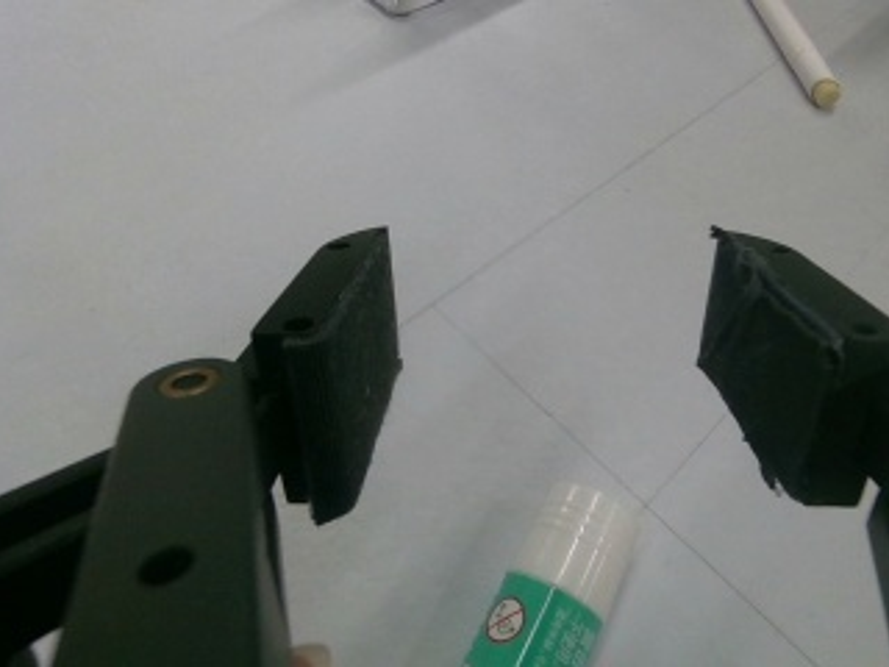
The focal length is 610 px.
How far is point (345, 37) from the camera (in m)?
0.28
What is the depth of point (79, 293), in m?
0.19
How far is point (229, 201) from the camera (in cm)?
21.8
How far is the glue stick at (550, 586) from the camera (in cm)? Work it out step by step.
True size ≈ 2.3 cm
Edge pixels: (512, 569), (605, 612)
Size in pixels = √((605 − 512)² + (612 − 569)²) = 102 px
Depth = focal length × true size / size in pixels = 610 × 2.3 / 102 = 13.8 cm
